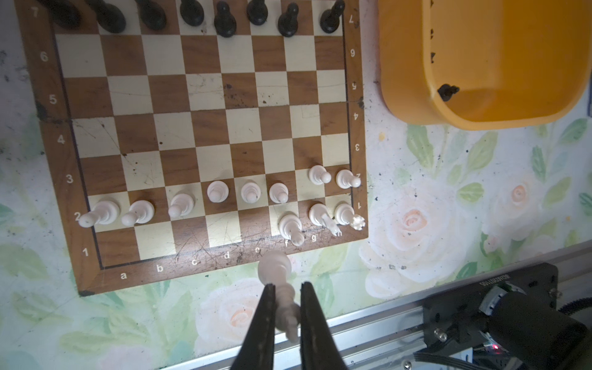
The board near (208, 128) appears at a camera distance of 161 millimeters.
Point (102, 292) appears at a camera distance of 158 millimeters.
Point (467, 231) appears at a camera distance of 245 millimeters.
